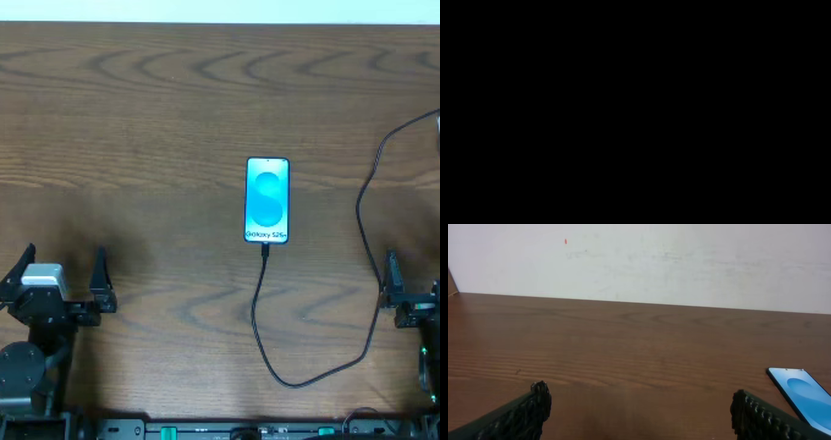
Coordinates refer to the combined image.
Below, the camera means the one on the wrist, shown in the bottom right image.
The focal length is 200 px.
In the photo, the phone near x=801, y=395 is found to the right of the gripper.
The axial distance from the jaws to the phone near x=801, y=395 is 0.17 metres.
